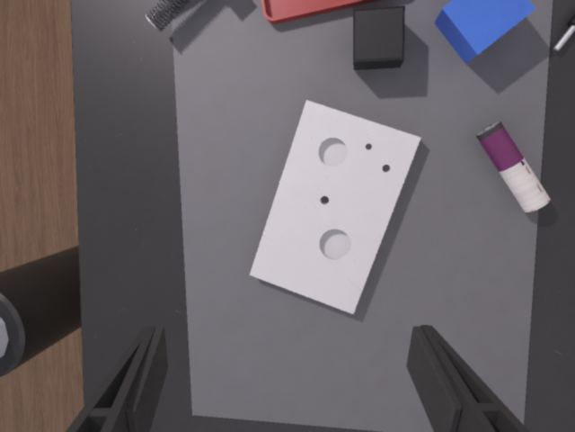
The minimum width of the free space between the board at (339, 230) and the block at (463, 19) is 6.0 centimeters.
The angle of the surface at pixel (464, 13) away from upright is 90 deg.
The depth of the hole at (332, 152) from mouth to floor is 0.6 centimeters.
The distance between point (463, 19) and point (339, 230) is 16.5 centimeters.
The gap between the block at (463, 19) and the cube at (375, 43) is 2.3 centimeters.
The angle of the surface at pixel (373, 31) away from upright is 90 deg.
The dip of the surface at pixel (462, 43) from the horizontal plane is 90 deg.
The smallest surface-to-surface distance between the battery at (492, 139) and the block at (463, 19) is 4.6 centimeters.
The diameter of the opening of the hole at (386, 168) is 0.6 centimeters.
